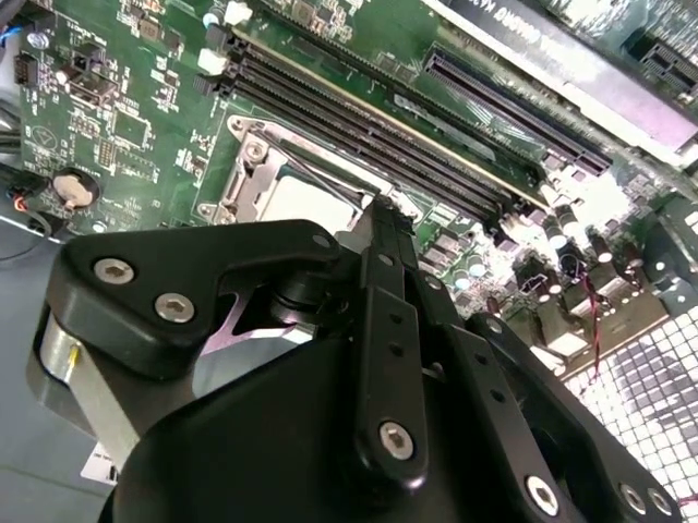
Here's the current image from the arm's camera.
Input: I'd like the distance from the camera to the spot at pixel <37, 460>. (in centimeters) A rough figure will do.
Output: 18 centimeters.
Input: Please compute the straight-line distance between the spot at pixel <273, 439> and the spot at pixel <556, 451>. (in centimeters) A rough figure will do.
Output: 6 centimeters.
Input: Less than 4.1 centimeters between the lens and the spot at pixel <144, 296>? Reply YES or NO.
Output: NO.
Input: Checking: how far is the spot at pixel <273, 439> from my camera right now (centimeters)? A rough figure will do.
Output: 6 centimeters.
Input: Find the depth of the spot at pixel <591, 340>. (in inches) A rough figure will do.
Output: 9 inches.
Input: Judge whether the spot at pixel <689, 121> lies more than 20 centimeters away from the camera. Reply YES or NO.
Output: NO.
